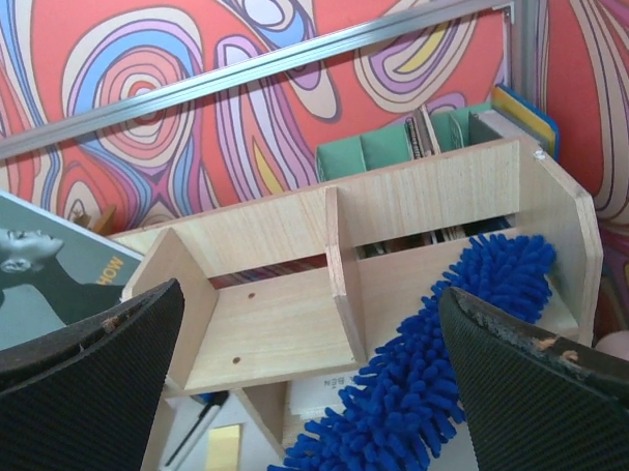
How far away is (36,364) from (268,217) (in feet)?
1.226

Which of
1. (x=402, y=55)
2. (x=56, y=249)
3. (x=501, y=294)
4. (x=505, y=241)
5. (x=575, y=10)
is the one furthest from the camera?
(x=402, y=55)

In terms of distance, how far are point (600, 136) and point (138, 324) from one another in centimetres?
57.2

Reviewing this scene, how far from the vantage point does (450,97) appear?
710mm

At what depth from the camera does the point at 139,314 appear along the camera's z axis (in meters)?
0.113

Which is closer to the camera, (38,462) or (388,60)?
(38,462)

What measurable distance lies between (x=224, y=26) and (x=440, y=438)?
0.646 m

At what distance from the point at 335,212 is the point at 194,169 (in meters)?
0.504

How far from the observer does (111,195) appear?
827mm

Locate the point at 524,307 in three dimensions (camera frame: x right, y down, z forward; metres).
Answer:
(0.175, 0.060, 0.337)

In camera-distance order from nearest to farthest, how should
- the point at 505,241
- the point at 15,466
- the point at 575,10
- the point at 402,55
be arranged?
the point at 15,466 → the point at 505,241 → the point at 575,10 → the point at 402,55

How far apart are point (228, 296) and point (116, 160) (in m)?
0.446

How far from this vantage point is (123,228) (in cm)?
87.1

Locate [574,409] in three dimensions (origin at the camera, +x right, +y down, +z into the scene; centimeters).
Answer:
(4.7, 3.1, 7.2)

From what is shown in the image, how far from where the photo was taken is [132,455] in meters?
0.109

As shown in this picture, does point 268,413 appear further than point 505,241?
Yes

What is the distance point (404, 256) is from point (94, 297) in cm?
33.3

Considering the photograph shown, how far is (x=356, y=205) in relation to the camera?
430 millimetres

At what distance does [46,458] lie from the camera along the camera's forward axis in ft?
0.247

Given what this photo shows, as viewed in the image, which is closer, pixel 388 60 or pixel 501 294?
pixel 501 294

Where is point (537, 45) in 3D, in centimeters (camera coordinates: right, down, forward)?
(32.9, -28.1, 60.6)

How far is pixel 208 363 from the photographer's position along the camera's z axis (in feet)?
1.400

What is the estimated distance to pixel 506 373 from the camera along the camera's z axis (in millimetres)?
98
